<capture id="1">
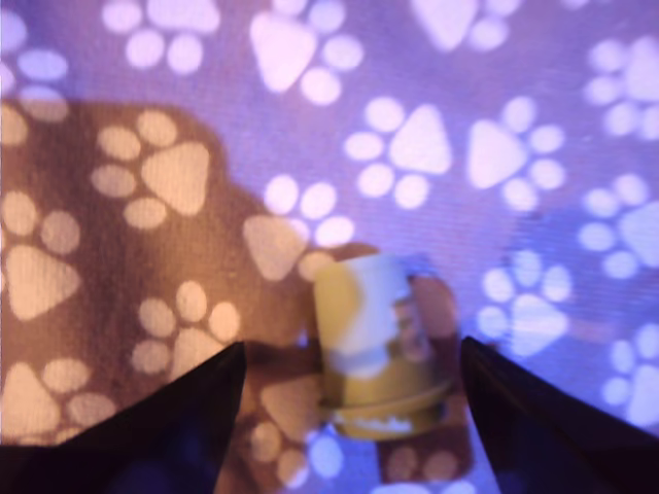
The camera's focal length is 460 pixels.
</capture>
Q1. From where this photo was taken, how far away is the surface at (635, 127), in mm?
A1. 150

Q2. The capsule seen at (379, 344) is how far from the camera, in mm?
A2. 116

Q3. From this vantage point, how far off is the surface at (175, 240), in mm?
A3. 134

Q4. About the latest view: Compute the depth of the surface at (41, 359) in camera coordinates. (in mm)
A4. 128

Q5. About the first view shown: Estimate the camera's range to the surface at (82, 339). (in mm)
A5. 130

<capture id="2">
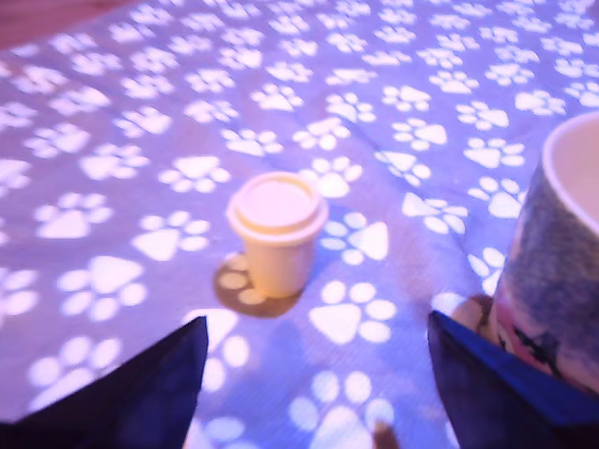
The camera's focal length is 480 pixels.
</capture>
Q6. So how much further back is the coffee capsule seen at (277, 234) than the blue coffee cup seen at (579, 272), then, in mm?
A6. 46

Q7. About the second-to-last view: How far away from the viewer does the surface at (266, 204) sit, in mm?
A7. 137

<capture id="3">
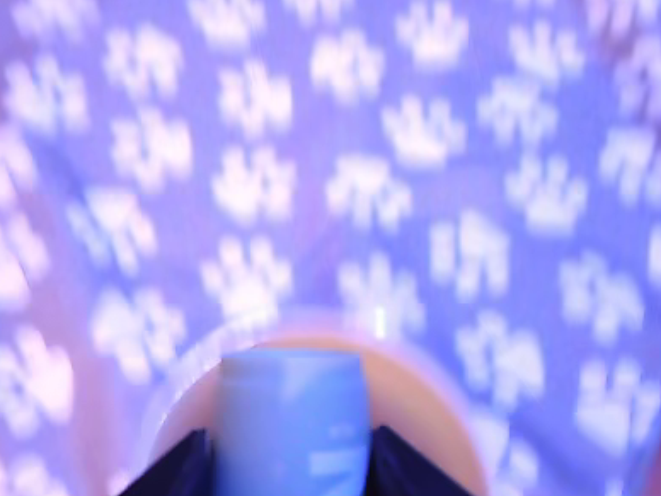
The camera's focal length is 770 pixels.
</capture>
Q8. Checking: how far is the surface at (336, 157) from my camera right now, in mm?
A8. 307

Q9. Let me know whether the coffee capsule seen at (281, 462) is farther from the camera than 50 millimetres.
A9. Yes.

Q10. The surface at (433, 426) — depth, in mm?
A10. 192

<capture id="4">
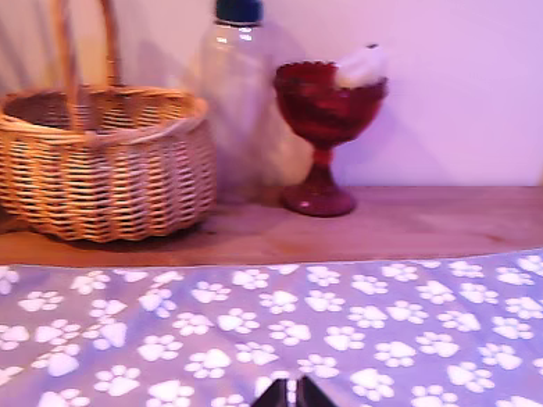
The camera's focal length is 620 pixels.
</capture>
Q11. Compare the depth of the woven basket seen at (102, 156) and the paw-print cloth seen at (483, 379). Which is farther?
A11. woven basket

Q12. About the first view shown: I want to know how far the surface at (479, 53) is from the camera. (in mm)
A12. 144

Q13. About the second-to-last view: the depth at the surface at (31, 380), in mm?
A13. 245

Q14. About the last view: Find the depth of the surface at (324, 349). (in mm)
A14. 482

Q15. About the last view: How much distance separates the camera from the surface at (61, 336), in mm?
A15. 477

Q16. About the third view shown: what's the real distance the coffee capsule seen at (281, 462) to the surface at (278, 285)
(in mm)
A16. 173

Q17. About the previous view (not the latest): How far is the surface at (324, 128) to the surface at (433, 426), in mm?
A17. 155

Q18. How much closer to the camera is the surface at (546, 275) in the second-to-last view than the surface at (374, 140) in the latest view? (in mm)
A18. 489

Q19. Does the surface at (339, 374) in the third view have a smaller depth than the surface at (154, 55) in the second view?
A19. Yes.

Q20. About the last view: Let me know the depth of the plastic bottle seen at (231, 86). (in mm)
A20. 722

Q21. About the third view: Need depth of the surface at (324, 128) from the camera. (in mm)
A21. 313

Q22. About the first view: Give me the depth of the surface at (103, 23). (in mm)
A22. 131

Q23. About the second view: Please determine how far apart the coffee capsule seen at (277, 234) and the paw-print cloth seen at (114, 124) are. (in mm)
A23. 170

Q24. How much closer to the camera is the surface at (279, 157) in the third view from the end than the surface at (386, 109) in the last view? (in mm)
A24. 509

